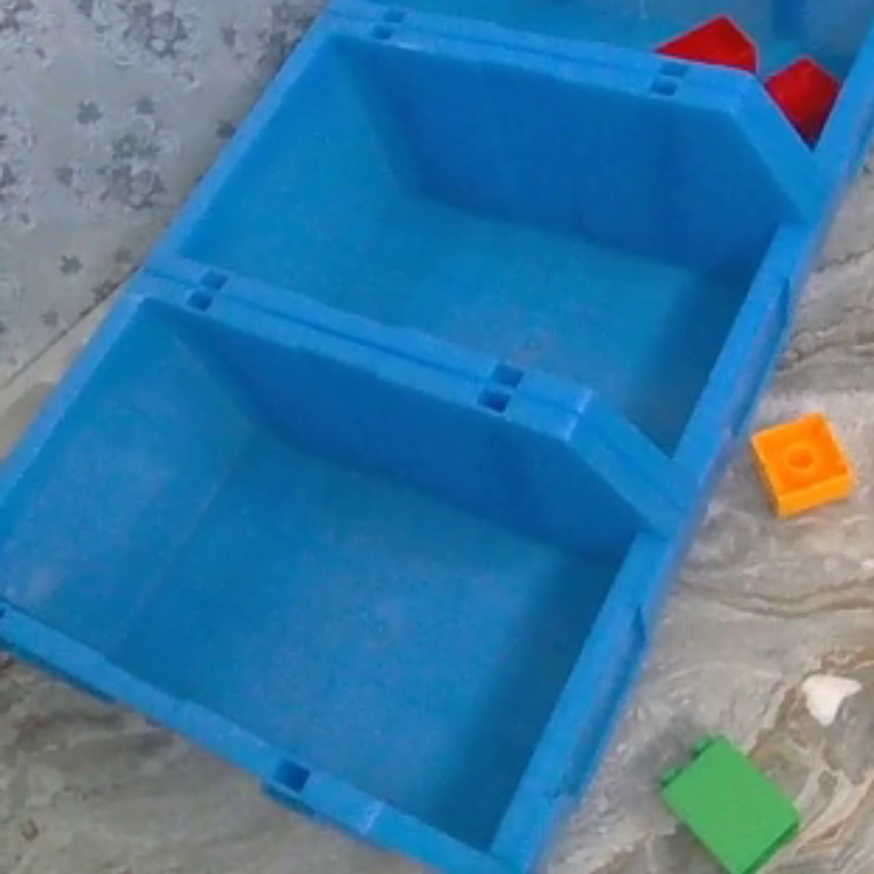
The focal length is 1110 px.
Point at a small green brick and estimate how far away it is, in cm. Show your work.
Position in the image: (718, 793)
Edge pixels: (692, 762), (773, 852)
Span in the image = sqrt((773 - 692)**2 + (852 - 762)**2) = 121 px
Actual span ~ 4.0 cm
Distance = focal length * actual span / span in the image = 1110 * 4.0 / 121 = 36.7 cm
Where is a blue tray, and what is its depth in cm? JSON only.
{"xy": [355, 498], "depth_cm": 50.9}
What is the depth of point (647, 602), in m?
0.406
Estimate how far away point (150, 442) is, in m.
0.474
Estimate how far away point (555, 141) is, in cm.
49.8
